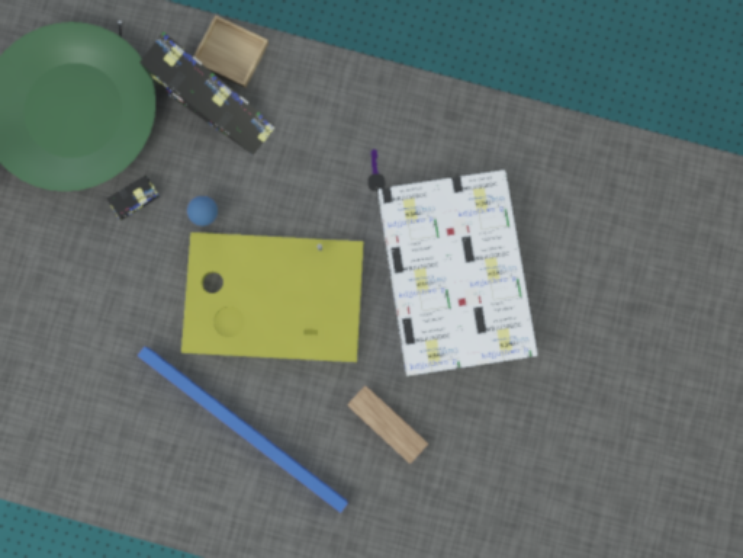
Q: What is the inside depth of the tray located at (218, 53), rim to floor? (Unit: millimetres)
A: 8 millimetres
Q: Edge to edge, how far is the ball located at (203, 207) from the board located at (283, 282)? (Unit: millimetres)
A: 8 millimetres
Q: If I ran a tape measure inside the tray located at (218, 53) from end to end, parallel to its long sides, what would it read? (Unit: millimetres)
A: 64 millimetres
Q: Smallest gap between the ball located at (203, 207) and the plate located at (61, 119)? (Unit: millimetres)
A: 83 millimetres
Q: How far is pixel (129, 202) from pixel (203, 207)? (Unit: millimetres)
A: 93 millimetres
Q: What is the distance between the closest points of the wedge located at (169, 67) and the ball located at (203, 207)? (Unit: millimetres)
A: 73 millimetres
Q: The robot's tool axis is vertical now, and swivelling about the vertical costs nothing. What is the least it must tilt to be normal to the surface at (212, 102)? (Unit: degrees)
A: 29°
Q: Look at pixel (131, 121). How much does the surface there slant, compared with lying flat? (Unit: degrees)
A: 22°
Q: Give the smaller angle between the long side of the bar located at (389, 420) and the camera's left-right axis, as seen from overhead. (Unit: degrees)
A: 43°
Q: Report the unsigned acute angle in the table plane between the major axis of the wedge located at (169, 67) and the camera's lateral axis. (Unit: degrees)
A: 36°
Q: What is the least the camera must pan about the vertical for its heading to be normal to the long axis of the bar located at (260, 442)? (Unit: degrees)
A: 37°
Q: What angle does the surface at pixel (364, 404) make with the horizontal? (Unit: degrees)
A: 0°
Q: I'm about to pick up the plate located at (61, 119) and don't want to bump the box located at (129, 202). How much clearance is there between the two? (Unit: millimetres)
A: 17 millimetres
